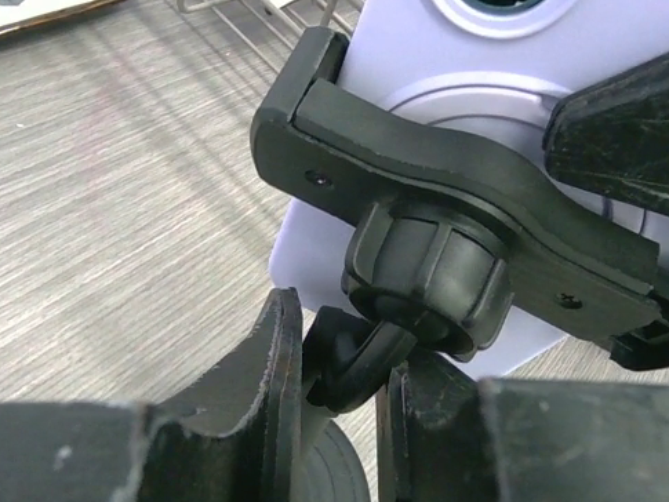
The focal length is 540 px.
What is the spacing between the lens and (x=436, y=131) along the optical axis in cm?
8.7

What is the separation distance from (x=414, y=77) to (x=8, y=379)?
241 millimetres

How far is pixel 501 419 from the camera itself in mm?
36

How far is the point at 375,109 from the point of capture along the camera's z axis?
88 millimetres

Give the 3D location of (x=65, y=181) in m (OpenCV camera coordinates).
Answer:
(-0.150, -0.039, 0.306)

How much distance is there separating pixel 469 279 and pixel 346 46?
0.153 feet

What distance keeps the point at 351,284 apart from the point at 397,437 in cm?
2.5

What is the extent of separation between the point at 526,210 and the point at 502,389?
0.053m

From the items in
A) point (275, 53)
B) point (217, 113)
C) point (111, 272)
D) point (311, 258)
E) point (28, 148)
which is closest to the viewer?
point (311, 258)

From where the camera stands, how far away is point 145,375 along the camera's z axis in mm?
268

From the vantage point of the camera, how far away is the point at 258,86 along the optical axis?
15.67 inches

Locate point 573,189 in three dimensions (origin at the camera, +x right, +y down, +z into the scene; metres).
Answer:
(0.042, -0.011, 0.094)

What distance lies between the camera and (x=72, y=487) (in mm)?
31

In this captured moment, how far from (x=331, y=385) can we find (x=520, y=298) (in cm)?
4.1

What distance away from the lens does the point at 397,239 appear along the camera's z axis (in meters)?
0.087

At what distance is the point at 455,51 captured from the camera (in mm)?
83

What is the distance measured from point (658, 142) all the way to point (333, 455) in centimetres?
21.5

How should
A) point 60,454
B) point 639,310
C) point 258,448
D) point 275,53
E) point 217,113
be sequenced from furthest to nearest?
point 275,53 → point 217,113 → point 639,310 → point 258,448 → point 60,454

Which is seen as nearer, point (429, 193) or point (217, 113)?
point (429, 193)

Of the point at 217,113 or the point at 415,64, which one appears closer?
the point at 415,64

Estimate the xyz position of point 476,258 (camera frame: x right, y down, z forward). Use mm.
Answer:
(23, 1, 86)

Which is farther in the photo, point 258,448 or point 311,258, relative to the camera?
point 311,258

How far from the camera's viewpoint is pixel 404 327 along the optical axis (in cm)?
9.4
